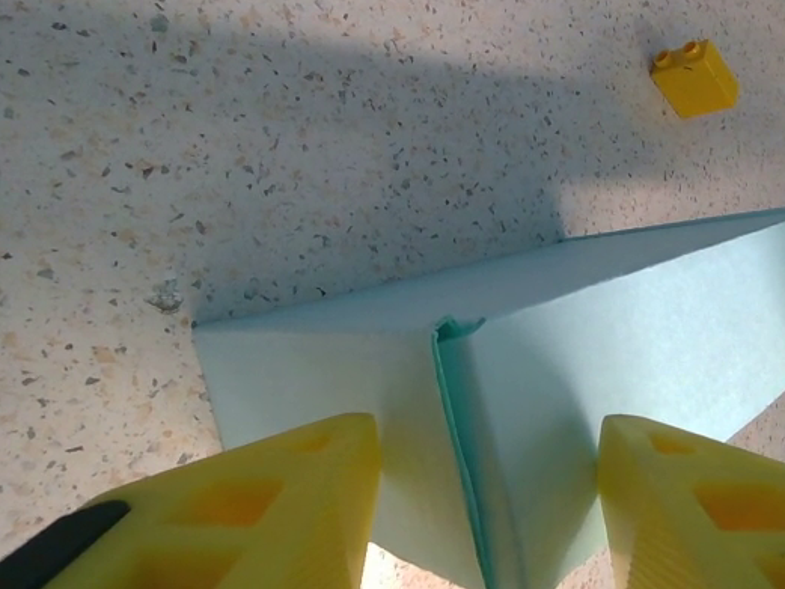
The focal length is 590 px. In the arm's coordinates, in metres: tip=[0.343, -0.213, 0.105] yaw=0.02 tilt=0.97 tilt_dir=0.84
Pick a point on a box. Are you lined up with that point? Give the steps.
Box: pixel (632, 321)
Going straight down, the gripper lands at: (488, 443)
Error right in the picture ≈ 0.028 m
Error up in the picture ≈ 0.019 m
Picture right, in the arm's axes = (cos(yaw), sin(yaw)) = (cos(0.02), sin(0.02)) = (1.000, 0.020)
Picture up, in the arm's axes = (-sin(yaw), cos(yaw)) = (-0.020, 1.000)
Move = error right × picture right + error up × picture up = 0.028 × (1.000, 0.020) + 0.019 × (-0.020, 1.000) = (0.028, 0.020) m
Target = tip + move = (0.343, -0.213) + (0.028, 0.020) = (0.371, -0.193) m
Length of the move = √(0.028² + 0.020²) = 0.034 m
Lined up (within 0.02 m)? 0.034 ≥ 0.02, so no
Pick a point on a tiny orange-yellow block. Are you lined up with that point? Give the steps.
Tiny orange-yellow block: pixel (695, 76)
Going straight down, the gripper lands at: (488, 443)
Error right in the picture ≈ 0.214 m
Error up in the picture ≈ 0.150 m
Picture right, in the arm's axes = (cos(yaw), sin(yaw)) = (cos(0.02), sin(0.02)) = (1.000, 0.020)
Picture up, in the arm's axes = (-sin(yaw), cos(yaw)) = (-0.020, 1.000)
Move = error right × picture right + error up × picture up = 0.214 × (1.000, 0.020) + 0.150 × (-0.020, 1.000) = (0.211, 0.154) m
Target = tip + move = (0.343, -0.213) + (0.211, 0.154) = (0.554, -0.059) m
Length of the move = √(0.211² + 0.154²) = 0.261 m
Lined up (within 0.02 m)? 0.261 ≥ 0.02, so no
